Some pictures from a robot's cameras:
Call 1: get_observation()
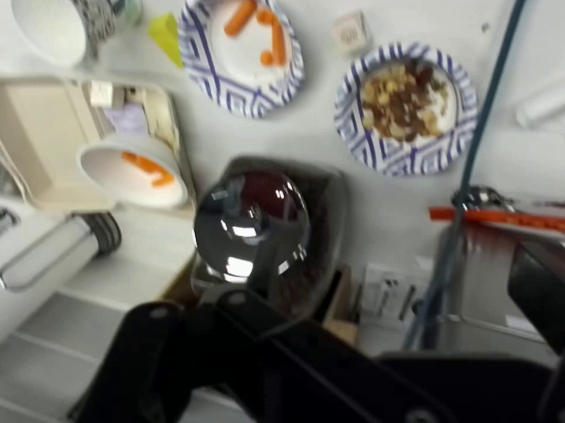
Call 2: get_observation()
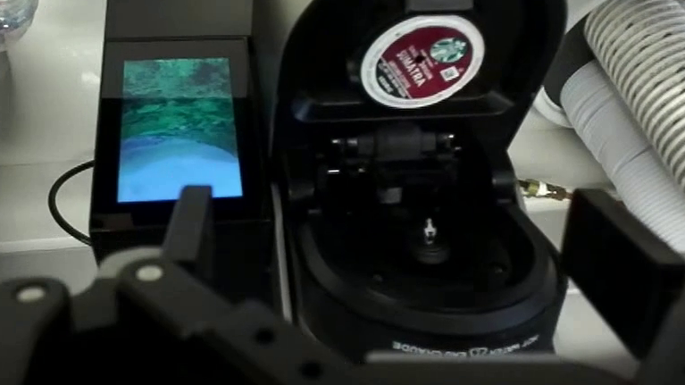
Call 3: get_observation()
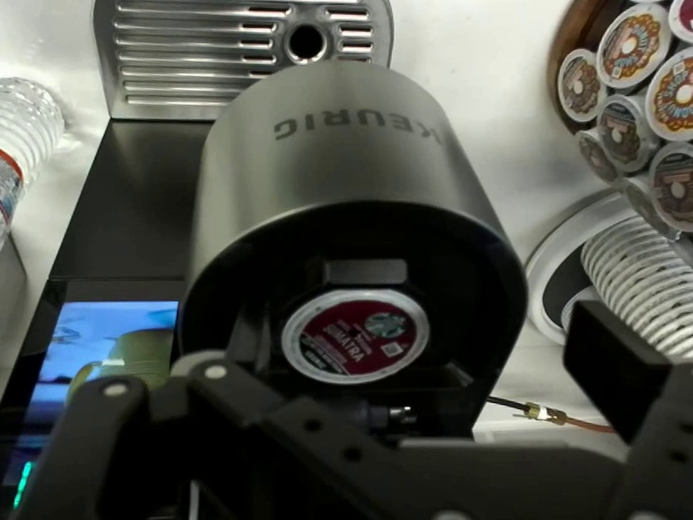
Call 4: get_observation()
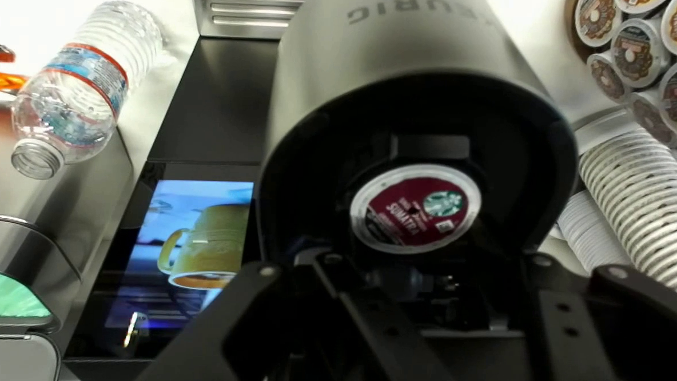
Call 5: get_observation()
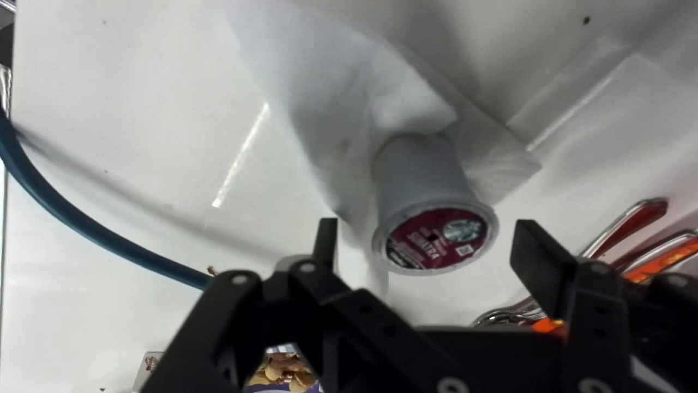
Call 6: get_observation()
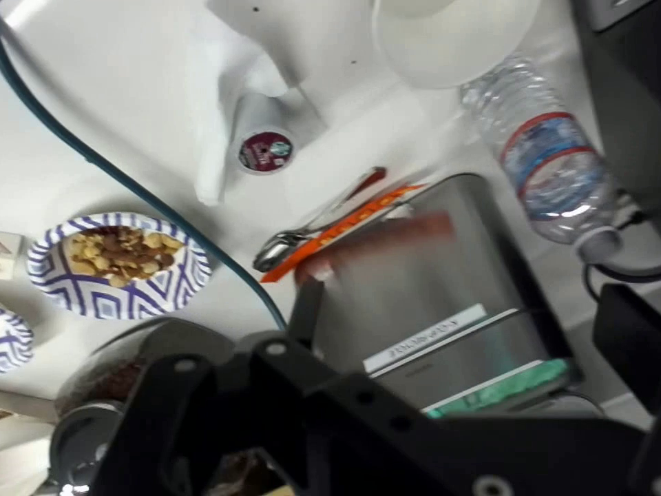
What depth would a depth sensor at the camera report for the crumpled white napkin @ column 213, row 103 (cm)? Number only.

37.3

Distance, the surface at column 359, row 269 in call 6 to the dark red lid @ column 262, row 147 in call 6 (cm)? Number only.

18.5

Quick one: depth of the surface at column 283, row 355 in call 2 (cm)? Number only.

8.9

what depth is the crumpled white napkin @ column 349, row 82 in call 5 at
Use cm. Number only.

15.1

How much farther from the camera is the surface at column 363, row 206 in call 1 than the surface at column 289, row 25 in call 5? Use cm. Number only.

44.6

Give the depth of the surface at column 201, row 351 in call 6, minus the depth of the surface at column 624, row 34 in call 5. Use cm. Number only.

46.8

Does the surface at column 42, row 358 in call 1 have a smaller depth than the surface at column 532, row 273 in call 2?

Nope

